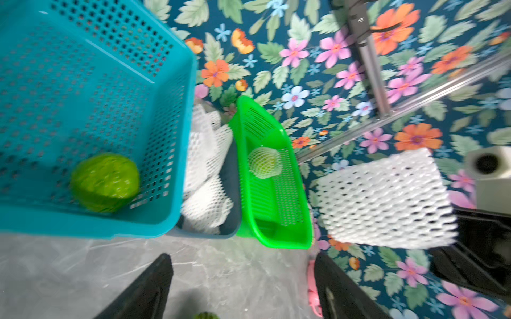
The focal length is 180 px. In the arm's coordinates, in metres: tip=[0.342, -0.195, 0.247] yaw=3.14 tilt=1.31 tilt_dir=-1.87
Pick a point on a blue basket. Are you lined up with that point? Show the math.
Blue basket: at (83, 222)
Spot straight below the gripper: (105, 296)
Error right in the image ≈ -0.064 m
Error up in the image ≈ 0.037 m
Image right, in the arm's axes = (cos(yaw), sin(yaw)) = (cos(3.14), sin(3.14)) = (-1.000, 0.002)
Image up, in the arm's axes = (-sin(yaw), cos(yaw)) = (-0.002, -1.000)
Move = error right * image right + error up * image up = -0.064 * (-1.000, 0.002) + 0.037 * (-0.002, -1.000) = (0.064, -0.037) m
New position = tip + move = (0.342, -0.195) + (0.064, -0.037) = (0.406, -0.232) m
Length of the move = sqrt(0.064^2 + (-0.037)^2) = 0.074 m
Lined up (within 0.02 m)? 0.074 >= 0.02, so no
